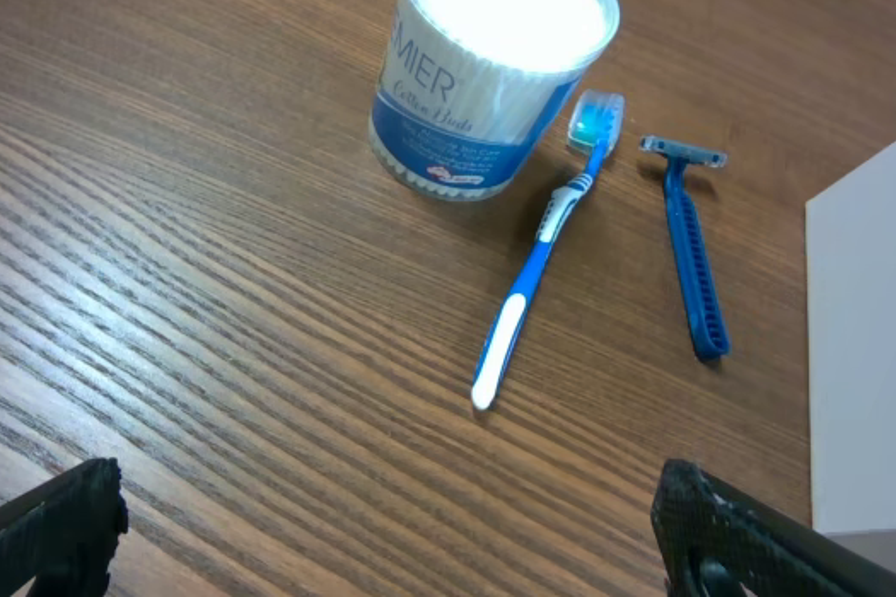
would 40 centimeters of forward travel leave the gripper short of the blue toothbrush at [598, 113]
No
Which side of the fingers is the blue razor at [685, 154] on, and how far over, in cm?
Right: 14.5 centimeters
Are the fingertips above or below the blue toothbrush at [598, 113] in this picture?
Below
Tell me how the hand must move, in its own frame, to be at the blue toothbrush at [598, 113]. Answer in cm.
Right: 10.5 centimeters, up: 3.0 centimeters and forward: 22.3 centimeters
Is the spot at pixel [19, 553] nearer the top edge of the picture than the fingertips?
No
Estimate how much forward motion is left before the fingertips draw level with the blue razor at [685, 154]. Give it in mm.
204 millimeters
